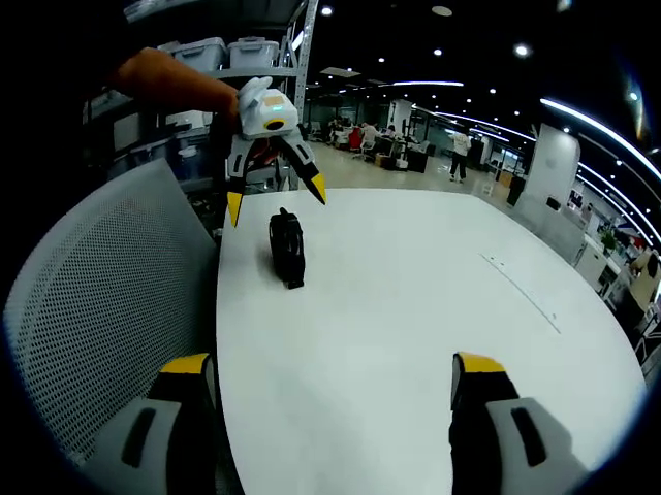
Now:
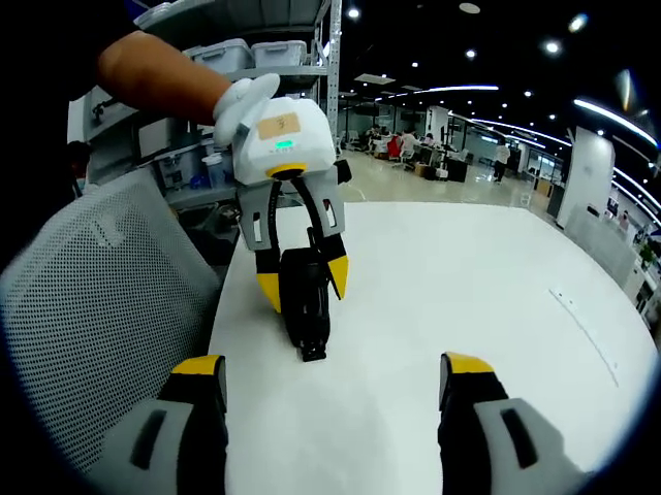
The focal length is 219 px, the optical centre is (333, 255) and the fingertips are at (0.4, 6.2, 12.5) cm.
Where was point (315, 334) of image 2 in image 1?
[296, 274]
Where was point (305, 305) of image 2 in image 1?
[289, 243]
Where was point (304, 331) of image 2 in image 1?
[287, 270]
